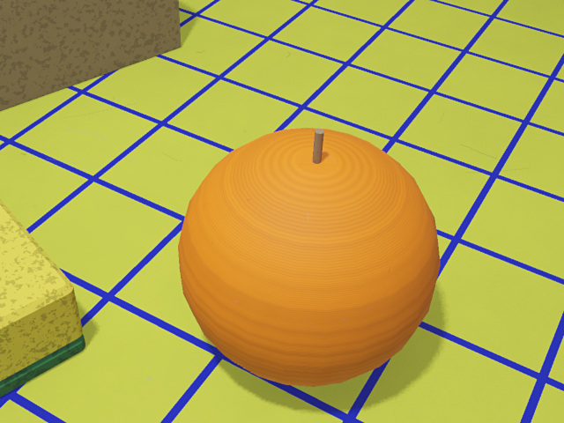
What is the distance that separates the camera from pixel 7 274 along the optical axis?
0.754 ft

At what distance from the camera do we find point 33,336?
0.228 m

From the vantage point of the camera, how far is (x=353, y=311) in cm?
19.8

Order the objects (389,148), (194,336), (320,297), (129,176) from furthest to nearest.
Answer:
1. (389,148)
2. (129,176)
3. (194,336)
4. (320,297)

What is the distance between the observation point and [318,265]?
19.4 centimetres

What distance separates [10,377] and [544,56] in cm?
31.3

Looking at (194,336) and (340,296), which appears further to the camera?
(194,336)

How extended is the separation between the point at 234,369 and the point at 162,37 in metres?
0.202

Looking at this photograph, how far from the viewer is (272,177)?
0.674ft

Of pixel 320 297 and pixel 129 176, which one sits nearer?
pixel 320 297

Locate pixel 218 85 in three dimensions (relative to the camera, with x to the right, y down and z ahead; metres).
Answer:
(-0.031, -0.062, 0.371)

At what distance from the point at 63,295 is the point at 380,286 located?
0.096m

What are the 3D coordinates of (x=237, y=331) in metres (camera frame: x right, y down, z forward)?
(-0.012, 0.033, 0.206)

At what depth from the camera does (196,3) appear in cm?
43.4

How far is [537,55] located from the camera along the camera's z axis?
1.331 ft

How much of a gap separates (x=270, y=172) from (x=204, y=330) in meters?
0.052

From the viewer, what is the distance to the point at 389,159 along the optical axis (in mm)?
221

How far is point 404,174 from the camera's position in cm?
22.1

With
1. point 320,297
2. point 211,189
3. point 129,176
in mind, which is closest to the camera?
point 320,297

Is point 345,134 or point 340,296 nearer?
point 340,296

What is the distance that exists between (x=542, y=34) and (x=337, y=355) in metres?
0.290

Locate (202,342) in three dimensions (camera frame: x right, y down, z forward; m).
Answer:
(-0.027, 0.044, 0.253)

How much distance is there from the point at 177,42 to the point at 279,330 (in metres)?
0.233
